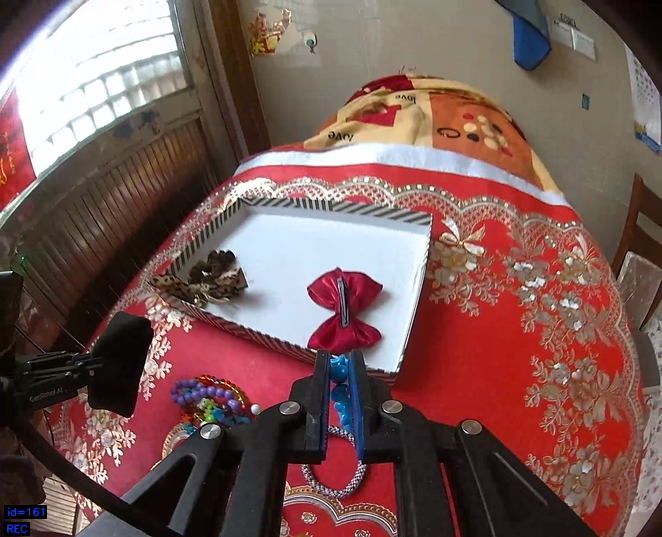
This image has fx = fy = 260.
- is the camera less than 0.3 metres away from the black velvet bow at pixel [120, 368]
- Yes
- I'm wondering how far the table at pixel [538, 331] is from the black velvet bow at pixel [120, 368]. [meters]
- 0.432 metres
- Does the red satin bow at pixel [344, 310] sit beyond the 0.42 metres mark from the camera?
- No
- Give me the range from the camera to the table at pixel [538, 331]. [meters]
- 0.217 metres
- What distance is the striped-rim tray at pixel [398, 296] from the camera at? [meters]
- 0.274 metres
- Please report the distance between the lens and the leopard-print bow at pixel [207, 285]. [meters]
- 0.295 metres
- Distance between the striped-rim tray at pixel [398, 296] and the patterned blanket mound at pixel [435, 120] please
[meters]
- 0.445 metres
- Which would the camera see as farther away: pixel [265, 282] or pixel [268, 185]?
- Pixel [268, 185]
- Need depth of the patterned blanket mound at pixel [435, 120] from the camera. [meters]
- 0.435 metres
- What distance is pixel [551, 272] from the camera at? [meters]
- 0.262 metres
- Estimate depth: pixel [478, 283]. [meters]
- 0.272 metres
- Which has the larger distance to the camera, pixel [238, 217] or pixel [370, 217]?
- Pixel [238, 217]
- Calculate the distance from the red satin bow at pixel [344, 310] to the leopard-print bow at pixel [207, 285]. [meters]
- 0.178 metres
